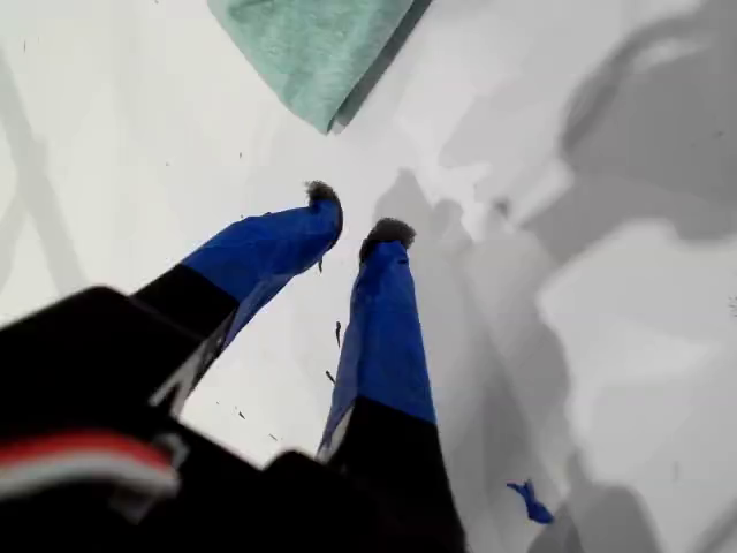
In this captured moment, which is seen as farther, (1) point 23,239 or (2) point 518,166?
(1) point 23,239

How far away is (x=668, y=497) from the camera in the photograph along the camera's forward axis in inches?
6.36

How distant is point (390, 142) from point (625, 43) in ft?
0.252

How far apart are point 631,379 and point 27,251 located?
33.9 centimetres

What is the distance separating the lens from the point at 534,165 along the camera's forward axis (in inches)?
6.84

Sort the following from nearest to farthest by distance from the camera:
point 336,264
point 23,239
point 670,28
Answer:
point 670,28
point 336,264
point 23,239

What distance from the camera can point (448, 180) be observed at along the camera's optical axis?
18.8 cm

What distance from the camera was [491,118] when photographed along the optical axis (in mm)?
180

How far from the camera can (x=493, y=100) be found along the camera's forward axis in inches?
7.04

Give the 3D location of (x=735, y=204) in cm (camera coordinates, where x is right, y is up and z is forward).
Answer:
(9.6, 1.9, 14.9)

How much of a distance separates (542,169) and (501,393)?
0.072 metres

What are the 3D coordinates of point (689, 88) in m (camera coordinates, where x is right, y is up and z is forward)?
(0.086, 0.050, 0.152)

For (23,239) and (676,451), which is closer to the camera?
(676,451)

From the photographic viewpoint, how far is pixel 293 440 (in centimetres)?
23.1

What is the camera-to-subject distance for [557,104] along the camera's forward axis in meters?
0.169

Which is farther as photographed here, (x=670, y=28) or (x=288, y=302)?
(x=288, y=302)

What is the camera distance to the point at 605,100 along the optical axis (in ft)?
0.532

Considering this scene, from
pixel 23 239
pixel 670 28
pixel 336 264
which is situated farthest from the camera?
pixel 23 239

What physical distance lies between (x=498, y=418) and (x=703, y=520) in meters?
0.061

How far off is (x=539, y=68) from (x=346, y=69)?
2.67 inches

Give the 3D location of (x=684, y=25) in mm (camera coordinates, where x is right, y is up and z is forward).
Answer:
(85, 67, 151)

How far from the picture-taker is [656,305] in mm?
159
